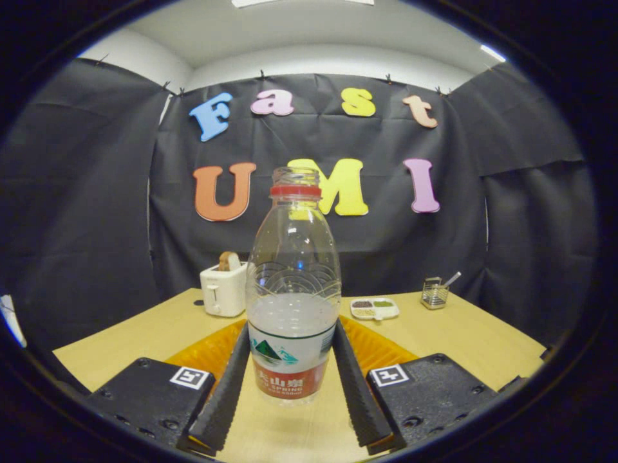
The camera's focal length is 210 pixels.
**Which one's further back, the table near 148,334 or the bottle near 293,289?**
The table is further.

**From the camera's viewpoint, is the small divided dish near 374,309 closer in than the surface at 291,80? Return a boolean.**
true

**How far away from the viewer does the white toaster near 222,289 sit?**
Close to 56.7 cm.

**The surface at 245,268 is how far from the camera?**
Close to 69.0 cm.

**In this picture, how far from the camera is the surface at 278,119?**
92.0 cm from the camera.

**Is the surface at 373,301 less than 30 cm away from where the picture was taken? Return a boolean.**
false

